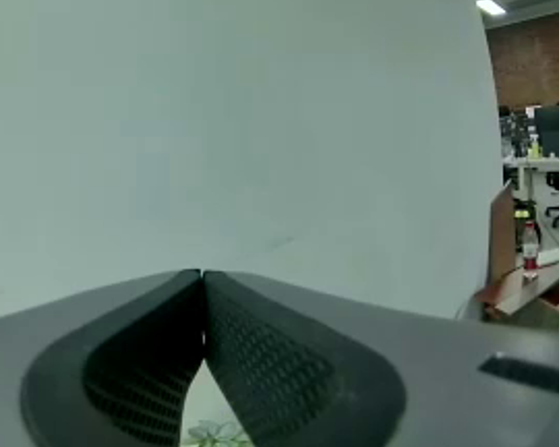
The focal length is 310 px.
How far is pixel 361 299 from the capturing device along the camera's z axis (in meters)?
0.691

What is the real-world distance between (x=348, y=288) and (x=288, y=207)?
0.802 feet

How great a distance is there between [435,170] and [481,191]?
0.516 meters

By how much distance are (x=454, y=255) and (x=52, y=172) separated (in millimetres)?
1159

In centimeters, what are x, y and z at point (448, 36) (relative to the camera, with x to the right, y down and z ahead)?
(62.1, -59.2, 92.2)

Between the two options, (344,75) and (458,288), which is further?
(458,288)

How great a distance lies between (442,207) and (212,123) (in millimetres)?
799

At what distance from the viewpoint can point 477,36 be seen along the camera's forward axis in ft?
3.862

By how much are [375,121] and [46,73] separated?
607 mm

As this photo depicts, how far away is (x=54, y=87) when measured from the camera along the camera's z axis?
0.251 meters

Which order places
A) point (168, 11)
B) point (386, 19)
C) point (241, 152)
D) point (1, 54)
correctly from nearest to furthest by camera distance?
point (1, 54) → point (168, 11) → point (241, 152) → point (386, 19)

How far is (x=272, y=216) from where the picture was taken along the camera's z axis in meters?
0.485

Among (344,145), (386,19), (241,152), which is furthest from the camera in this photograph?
(386,19)

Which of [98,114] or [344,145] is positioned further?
[344,145]

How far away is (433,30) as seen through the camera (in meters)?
0.834

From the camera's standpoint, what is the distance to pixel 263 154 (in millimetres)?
454

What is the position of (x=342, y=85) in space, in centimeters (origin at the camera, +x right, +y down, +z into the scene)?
(12.8, -25.0, 55.3)

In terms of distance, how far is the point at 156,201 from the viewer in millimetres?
359

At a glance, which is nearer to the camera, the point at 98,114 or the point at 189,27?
the point at 98,114

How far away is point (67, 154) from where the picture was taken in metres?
0.278

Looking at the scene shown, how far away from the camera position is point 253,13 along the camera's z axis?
1.304 feet

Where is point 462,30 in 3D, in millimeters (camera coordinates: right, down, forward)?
(772, -693, 1035)

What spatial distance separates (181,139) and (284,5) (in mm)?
300
